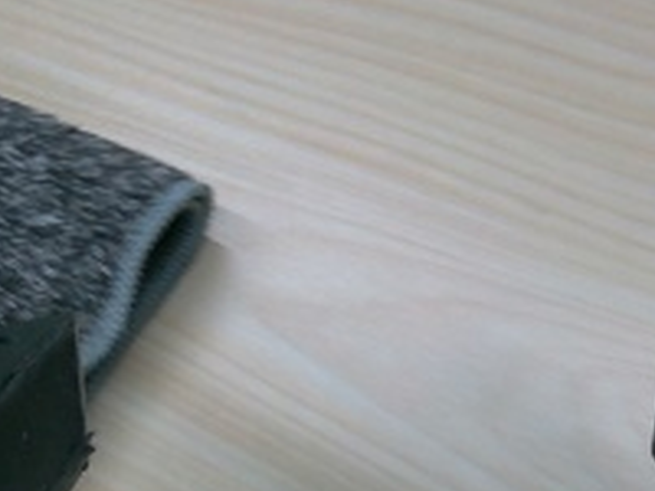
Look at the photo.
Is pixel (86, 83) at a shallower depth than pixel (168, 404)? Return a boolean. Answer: False
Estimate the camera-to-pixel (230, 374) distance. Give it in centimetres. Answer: ~15.9 cm
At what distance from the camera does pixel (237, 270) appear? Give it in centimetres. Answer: ~17.5 cm
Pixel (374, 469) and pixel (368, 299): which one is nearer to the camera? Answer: Pixel (374, 469)
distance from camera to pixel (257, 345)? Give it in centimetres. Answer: ~16.3 cm
